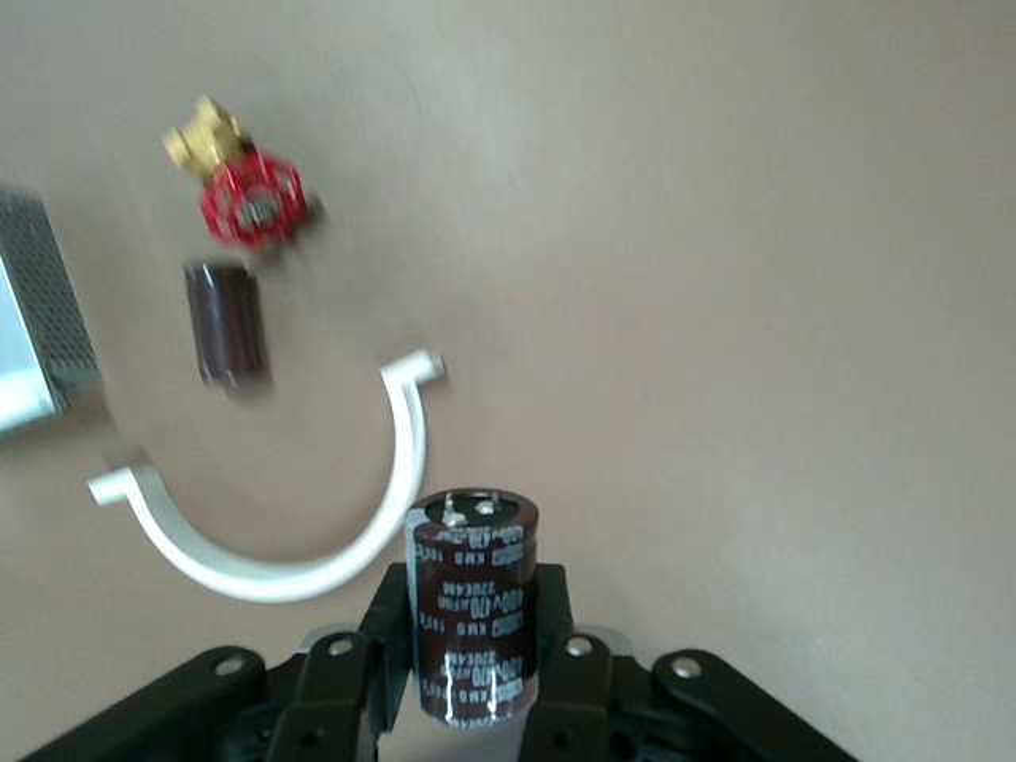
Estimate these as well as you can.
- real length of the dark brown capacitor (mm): 53
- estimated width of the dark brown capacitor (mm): 28
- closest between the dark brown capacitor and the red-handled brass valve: dark brown capacitor
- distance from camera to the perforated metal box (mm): 311
